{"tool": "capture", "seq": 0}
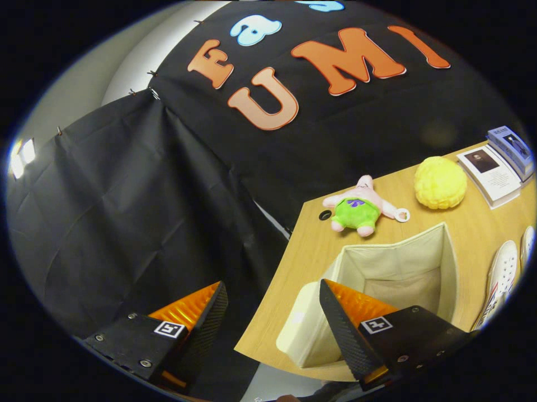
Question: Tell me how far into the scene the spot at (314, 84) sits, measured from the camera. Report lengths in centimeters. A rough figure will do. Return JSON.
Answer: {"value_cm": 56}

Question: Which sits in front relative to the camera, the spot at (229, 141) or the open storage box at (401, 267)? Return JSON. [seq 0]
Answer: {"value": "open storage box at (401, 267)"}

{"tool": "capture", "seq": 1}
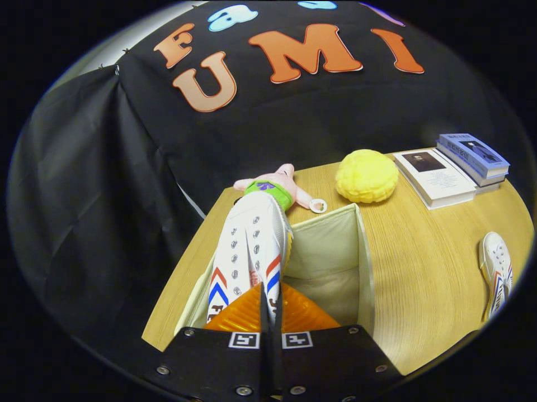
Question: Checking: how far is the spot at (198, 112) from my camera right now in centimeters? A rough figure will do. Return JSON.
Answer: {"value_cm": 68}

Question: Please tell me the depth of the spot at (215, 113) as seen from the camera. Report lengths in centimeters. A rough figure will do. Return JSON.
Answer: {"value_cm": 68}

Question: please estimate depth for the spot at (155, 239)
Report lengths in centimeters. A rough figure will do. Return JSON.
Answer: {"value_cm": 76}

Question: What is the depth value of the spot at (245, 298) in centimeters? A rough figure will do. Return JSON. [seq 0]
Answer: {"value_cm": 82}

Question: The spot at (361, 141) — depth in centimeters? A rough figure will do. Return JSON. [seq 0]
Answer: {"value_cm": 65}

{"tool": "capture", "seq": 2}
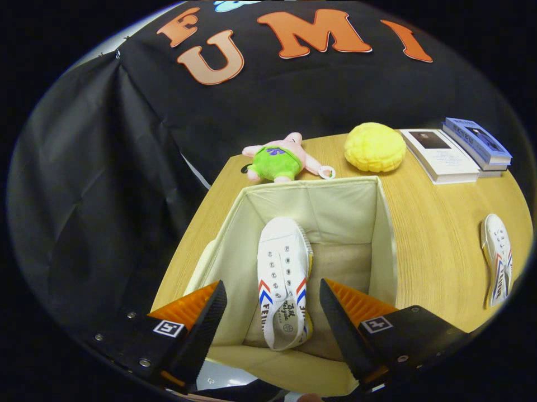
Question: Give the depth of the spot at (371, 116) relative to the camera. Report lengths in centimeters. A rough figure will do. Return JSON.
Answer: {"value_cm": 58}

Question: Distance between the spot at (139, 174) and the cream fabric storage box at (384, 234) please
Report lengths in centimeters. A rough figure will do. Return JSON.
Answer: {"value_cm": 90}

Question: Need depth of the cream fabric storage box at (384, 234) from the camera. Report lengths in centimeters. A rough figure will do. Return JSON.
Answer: {"value_cm": 17}

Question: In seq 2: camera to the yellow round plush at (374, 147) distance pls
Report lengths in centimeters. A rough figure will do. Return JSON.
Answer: {"value_cm": 35}

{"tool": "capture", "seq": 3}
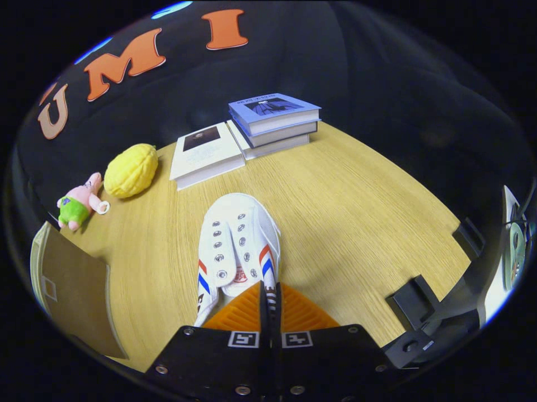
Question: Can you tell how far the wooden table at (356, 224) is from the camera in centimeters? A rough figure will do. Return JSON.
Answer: {"value_cm": 23}

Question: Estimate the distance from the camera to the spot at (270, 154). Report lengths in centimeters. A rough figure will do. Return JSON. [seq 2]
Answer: {"value_cm": 46}

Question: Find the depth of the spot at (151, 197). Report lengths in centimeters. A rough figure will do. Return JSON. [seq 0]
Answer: {"value_cm": 67}

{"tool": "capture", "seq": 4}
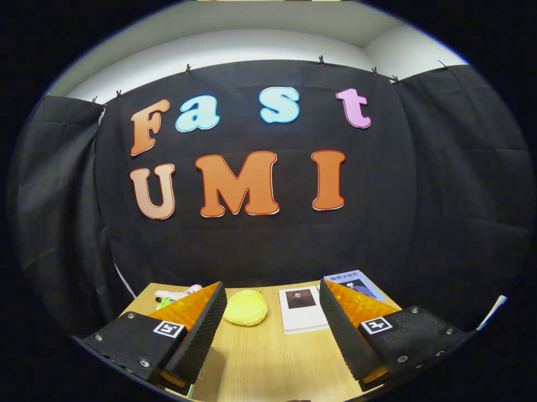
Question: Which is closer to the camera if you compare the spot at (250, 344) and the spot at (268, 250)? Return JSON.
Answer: {"value": "spot at (250, 344)"}

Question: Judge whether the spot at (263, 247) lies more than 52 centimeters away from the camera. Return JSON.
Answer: {"value": true}

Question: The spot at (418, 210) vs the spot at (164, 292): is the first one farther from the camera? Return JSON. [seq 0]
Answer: {"value": false}

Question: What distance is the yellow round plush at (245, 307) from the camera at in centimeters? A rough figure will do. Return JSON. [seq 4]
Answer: {"value_cm": 49}

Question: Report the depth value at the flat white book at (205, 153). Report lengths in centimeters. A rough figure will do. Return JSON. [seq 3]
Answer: {"value_cm": 39}

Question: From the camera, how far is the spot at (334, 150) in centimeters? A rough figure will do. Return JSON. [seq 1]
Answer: {"value_cm": 70}

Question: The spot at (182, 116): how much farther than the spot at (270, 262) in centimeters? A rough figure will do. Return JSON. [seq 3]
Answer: {"value_cm": 45}

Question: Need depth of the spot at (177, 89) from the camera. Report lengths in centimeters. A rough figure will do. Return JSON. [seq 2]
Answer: {"value_cm": 62}

